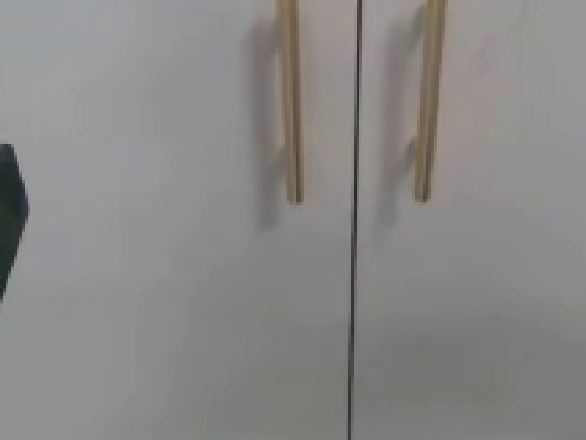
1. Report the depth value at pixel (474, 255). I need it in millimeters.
656
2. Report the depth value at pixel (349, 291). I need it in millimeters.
681
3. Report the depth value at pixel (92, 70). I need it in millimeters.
546
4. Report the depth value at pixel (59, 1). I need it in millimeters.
514
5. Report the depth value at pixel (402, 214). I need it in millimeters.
629
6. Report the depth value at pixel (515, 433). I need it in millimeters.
801
